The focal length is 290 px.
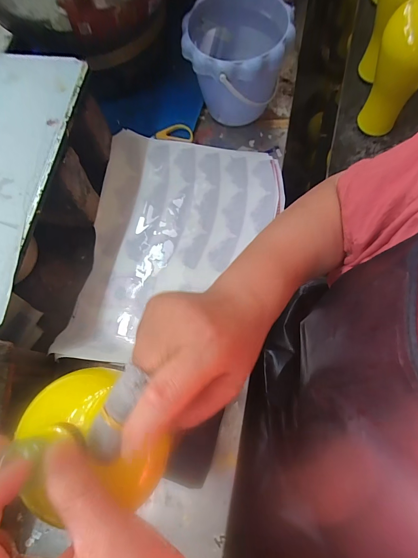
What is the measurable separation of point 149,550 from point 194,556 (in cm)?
28.1

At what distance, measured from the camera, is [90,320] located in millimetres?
425

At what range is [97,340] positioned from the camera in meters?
0.41

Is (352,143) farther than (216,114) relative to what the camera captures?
Yes

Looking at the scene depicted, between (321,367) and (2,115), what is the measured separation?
48.1 cm

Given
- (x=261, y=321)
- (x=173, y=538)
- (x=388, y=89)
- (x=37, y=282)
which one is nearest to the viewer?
(x=261, y=321)

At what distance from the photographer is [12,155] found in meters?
0.39

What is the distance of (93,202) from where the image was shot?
1.528 ft

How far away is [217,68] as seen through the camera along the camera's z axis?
1.461 feet

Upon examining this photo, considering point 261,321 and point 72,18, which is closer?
point 261,321

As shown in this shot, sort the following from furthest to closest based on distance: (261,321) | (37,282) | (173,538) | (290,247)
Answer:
(37,282)
(173,538)
(290,247)
(261,321)

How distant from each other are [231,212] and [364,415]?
362 mm

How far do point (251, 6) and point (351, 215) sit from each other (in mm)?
403

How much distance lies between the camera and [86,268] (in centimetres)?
46.7

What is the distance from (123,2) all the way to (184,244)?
0.950ft

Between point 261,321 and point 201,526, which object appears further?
point 201,526

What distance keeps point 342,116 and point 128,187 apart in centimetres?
45.8

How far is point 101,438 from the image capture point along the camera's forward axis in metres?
0.15

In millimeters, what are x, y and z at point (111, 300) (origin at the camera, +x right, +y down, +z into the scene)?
(-145, 39, 440)

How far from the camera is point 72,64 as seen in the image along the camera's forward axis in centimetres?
43.0

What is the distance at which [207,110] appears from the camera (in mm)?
575

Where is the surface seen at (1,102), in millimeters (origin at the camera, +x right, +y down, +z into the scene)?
(-260, -212, 425)

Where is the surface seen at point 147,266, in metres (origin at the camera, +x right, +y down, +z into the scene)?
(-0.093, -0.011, 0.458)
